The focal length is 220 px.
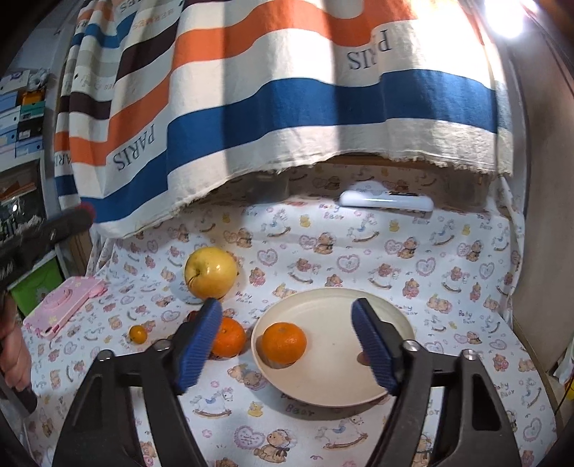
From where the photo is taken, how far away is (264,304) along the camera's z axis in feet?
1.134

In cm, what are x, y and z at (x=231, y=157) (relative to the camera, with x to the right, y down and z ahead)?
(-7.8, -12.0, 28.7)

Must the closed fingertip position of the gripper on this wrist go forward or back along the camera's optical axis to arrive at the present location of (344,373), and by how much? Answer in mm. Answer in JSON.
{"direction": "forward", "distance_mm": 76}

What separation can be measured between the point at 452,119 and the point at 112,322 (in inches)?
22.98

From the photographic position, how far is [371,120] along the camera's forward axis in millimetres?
289

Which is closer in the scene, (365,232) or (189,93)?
(189,93)

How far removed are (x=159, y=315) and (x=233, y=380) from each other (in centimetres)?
19.0

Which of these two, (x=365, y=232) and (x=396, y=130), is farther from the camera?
(x=365, y=232)

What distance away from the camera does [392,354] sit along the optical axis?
0.065 m

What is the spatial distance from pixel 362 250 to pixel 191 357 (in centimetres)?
29.7

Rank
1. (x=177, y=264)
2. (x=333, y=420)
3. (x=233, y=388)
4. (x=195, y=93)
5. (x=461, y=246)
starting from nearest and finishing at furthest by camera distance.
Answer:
(x=333, y=420) → (x=233, y=388) → (x=195, y=93) → (x=461, y=246) → (x=177, y=264)

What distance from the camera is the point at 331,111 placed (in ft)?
0.877

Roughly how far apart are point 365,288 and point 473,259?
203 millimetres

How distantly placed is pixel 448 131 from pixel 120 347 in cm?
52.1

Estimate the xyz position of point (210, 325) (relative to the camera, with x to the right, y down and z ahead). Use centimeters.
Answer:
(-3.5, 3.8, 9.2)

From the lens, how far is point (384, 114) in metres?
0.243

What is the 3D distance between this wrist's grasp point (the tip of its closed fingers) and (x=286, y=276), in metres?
0.243

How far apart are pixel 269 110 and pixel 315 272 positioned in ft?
0.826

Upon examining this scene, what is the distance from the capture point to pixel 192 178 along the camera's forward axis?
9.95 inches

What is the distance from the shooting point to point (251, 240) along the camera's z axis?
364 mm

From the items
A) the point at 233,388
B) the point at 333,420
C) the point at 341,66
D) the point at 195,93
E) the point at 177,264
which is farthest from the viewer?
the point at 177,264

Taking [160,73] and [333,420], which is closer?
[333,420]

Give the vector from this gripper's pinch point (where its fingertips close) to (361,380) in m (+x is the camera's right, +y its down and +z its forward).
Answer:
(0.078, 0.111, 0.063)

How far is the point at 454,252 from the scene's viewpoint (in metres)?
0.282

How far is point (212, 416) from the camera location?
160 mm

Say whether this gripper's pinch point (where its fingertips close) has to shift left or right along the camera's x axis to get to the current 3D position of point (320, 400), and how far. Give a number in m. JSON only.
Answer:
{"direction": "right", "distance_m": 0.031}

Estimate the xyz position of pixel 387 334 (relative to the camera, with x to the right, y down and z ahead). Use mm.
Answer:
(40, 36, 75)
